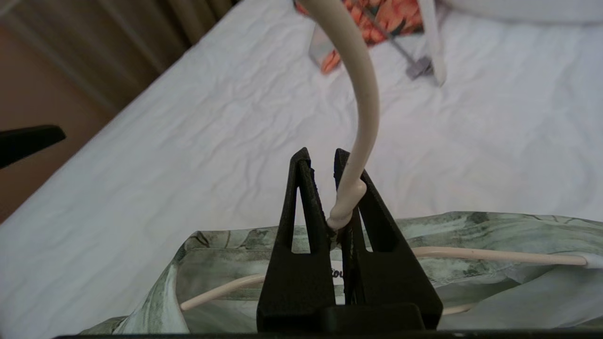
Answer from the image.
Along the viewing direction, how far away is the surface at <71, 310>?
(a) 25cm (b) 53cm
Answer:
(b) 53cm
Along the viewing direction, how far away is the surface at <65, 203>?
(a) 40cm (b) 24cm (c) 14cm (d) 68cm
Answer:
(d) 68cm
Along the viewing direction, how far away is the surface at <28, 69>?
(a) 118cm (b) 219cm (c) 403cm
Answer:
(a) 118cm
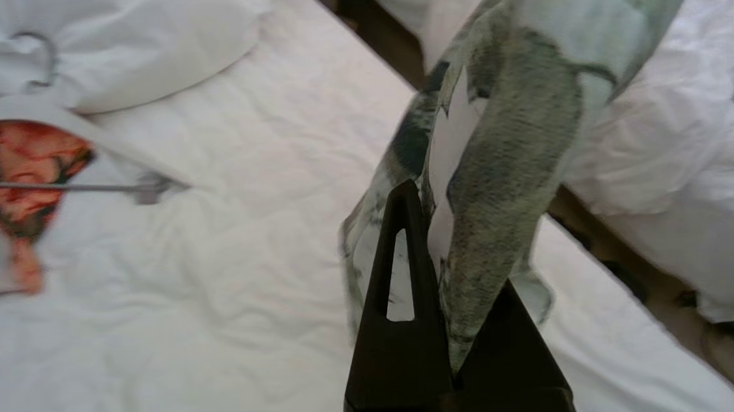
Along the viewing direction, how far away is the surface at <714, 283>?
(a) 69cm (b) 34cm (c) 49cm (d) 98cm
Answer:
(d) 98cm
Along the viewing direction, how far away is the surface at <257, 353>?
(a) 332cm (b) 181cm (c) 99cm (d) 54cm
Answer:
(d) 54cm
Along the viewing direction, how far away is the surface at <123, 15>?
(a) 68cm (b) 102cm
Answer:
(a) 68cm
